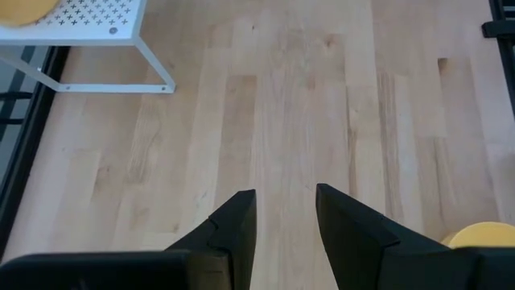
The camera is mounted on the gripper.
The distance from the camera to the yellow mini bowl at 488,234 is 29.0 centimetres.
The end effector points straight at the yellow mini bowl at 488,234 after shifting 24.7 centimetres to the right and 13.4 centimetres down.
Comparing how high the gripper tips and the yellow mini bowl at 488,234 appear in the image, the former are higher.
